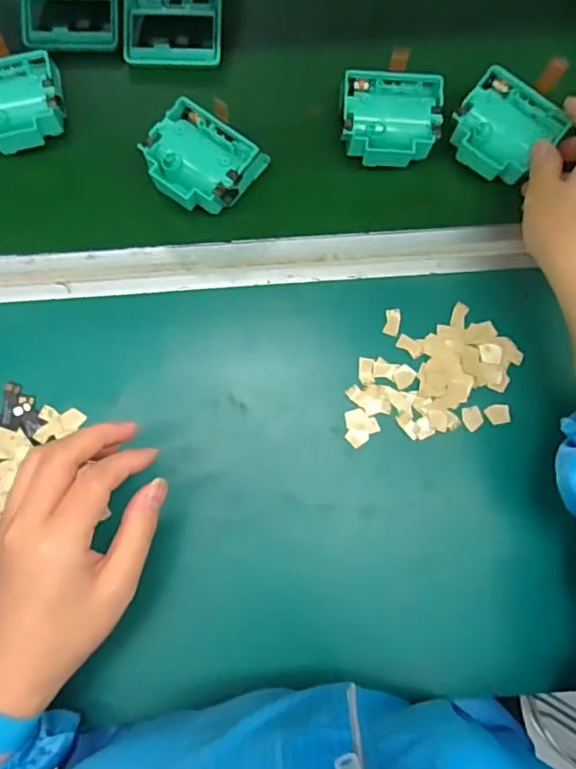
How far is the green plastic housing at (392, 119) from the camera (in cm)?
45.6
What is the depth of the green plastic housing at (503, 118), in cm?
44.4
